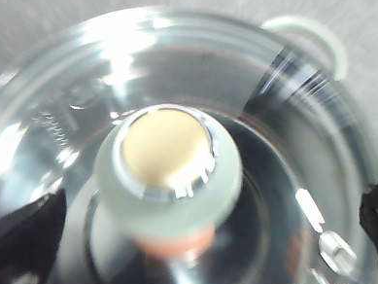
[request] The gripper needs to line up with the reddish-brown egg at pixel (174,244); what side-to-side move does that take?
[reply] left: 0.8 inches
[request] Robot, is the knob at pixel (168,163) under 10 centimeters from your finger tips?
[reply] yes
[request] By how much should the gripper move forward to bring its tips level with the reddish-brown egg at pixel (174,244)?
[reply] approximately 2.3 inches
